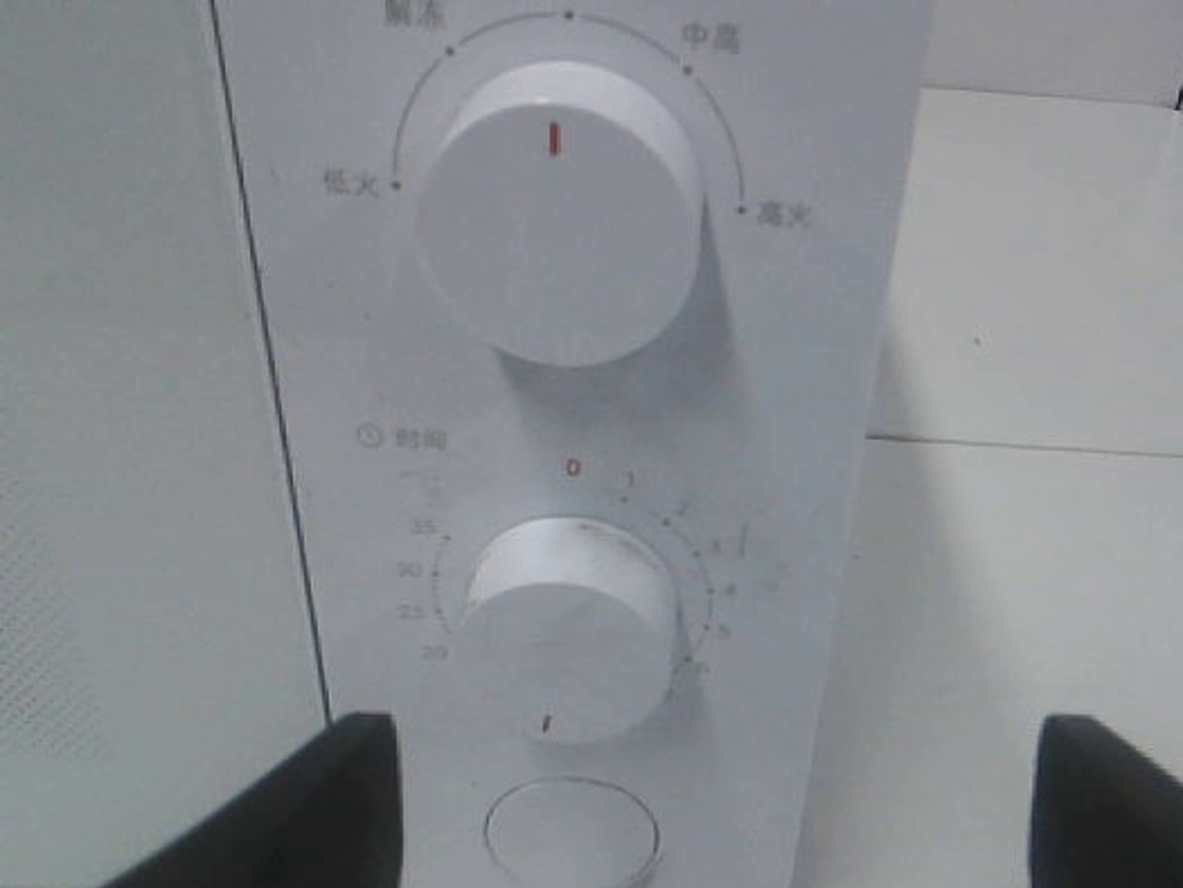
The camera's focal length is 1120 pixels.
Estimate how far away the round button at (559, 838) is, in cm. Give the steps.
Actual size ≈ 3.5 cm
Edges: (485, 838), (656, 838)
Size in the image = 656 - 485 = 171 px
Depth = focal length × actual size / size in the image = 1120 × 3.5 / 171 = 22.9 cm
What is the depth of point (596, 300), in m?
0.152
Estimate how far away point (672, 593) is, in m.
0.191
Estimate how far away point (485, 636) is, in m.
0.181
